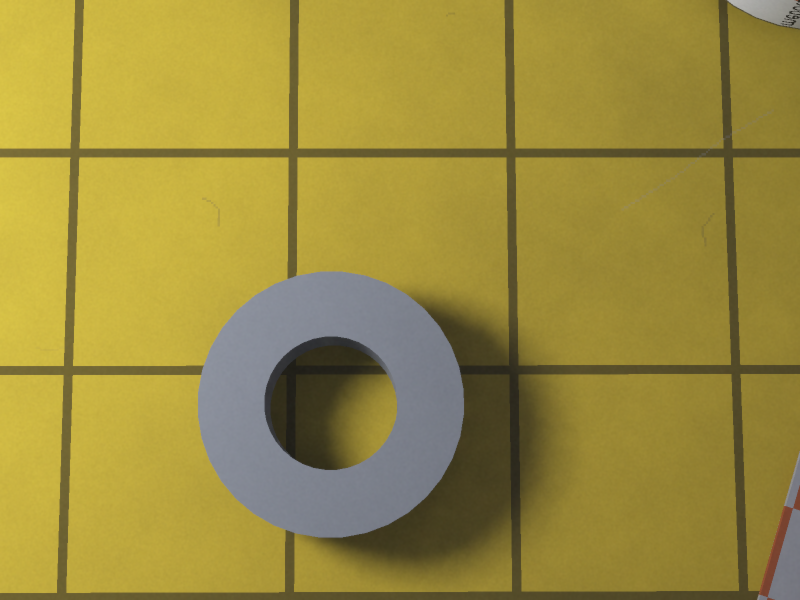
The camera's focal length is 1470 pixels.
the point at (405, 383) depth value = 35.2 centimeters.
the point at (224, 179) camera range = 37.8 centimeters.
lens-to-point at (402, 473) distance = 34.9 centimeters.
